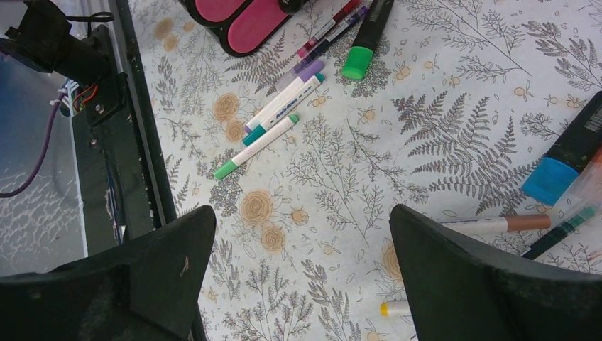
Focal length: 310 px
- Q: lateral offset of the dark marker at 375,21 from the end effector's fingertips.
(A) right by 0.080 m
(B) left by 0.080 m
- (A)
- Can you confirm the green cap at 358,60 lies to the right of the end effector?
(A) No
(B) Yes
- (B)
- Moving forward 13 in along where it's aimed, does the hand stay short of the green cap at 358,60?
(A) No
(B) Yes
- (A)
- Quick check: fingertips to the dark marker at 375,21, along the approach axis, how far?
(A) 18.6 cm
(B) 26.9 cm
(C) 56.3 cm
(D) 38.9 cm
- (B)
